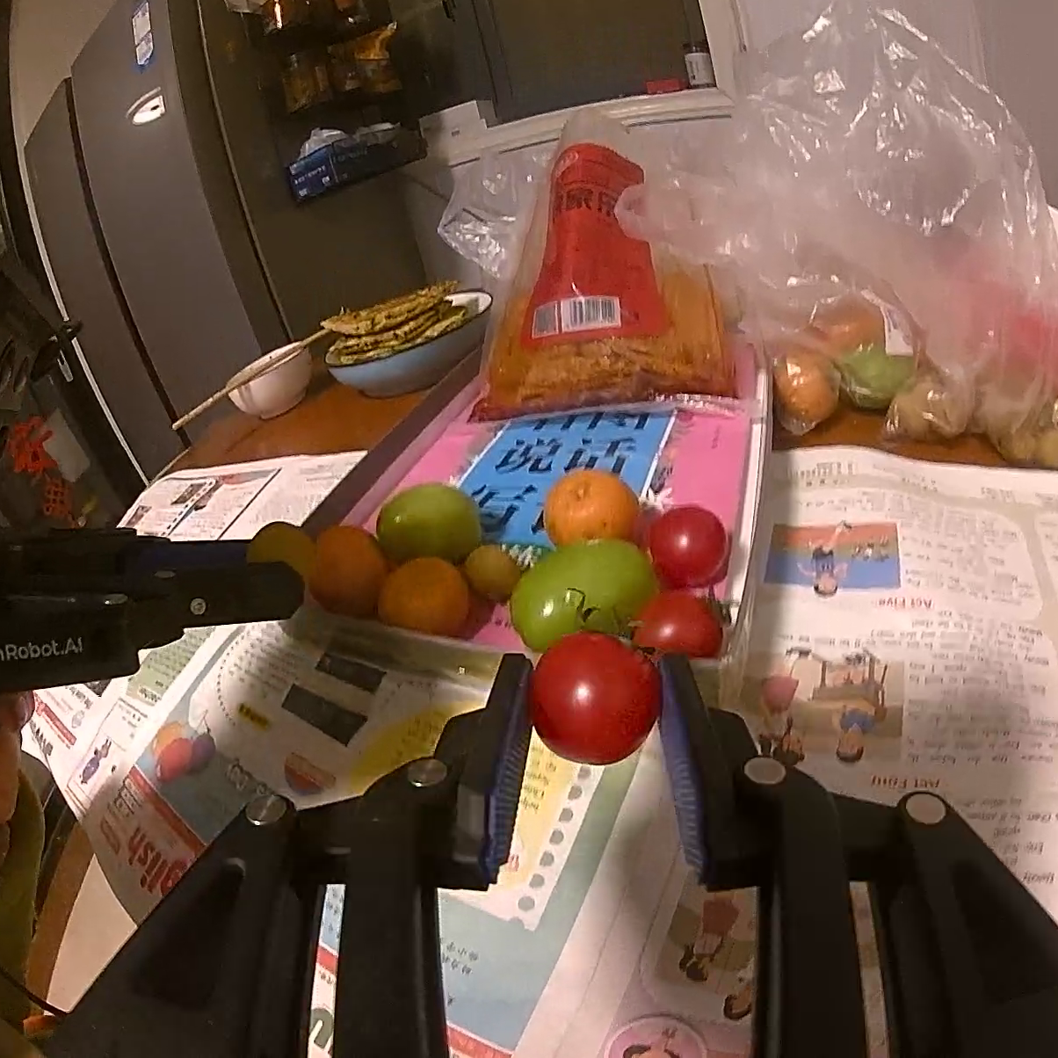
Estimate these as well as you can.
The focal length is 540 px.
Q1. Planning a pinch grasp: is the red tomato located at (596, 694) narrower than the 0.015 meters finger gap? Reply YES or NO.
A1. NO

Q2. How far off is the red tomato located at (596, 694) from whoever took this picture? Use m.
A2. Along the camera's viewing axis, the red tomato located at (596, 694) is 0.106 meters out.

